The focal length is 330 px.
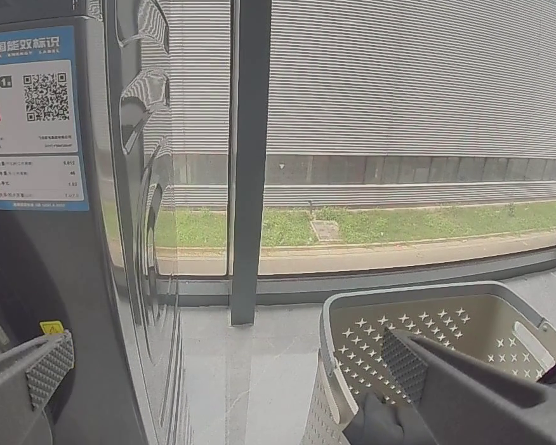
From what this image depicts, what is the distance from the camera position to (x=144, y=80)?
10.97 inches

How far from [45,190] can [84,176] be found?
2.8 cm

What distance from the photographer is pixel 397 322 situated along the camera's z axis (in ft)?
1.87

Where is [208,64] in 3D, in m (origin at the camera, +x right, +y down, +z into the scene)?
(-0.159, -0.375, 0.712)

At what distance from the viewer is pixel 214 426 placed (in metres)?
0.64

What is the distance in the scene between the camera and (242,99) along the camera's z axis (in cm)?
63.7

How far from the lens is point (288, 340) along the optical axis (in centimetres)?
88.7

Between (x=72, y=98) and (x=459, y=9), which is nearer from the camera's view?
(x=72, y=98)

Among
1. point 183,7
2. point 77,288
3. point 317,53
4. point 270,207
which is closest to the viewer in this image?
point 77,288

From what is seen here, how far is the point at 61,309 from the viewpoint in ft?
0.68

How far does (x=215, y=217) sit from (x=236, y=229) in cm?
15.1

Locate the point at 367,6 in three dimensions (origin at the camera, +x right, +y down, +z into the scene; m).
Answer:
(0.247, -0.535, 0.728)

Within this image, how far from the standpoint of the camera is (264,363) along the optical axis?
0.81 meters

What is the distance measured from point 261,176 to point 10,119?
595 millimetres

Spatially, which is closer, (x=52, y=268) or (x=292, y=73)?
(x=52, y=268)

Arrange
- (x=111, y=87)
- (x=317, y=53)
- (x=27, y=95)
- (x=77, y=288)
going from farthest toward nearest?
(x=317, y=53), (x=77, y=288), (x=111, y=87), (x=27, y=95)

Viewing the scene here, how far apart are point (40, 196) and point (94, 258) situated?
53 millimetres

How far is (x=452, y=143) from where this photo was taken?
0.96m

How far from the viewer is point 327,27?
0.74 meters

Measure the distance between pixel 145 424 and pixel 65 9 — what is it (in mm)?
362

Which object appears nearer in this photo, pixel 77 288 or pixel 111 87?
pixel 111 87

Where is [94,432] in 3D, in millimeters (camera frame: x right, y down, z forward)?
(-178, 228, 285)

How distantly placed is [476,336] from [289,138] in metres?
0.62
